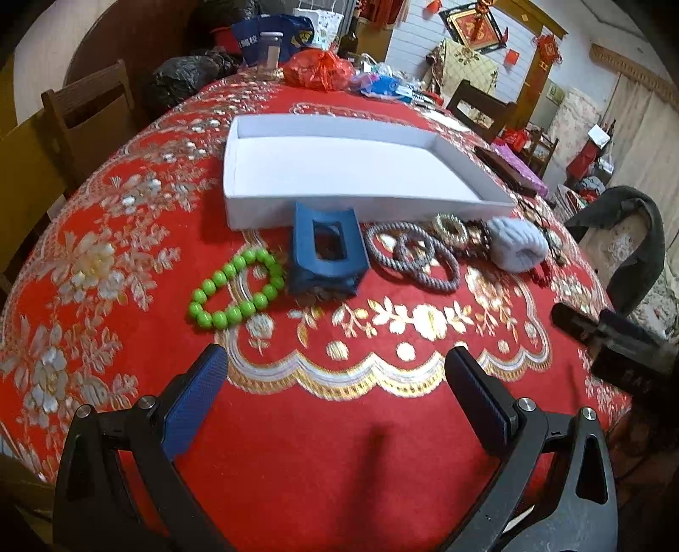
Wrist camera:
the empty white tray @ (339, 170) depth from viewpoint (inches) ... 11.2
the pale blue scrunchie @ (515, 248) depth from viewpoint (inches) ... 8.0
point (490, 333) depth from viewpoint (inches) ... 7.0
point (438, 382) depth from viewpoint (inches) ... 5.8
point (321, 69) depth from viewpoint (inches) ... 22.5
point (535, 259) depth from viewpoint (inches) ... 8.8
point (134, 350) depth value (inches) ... 4.8
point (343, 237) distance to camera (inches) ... 7.0
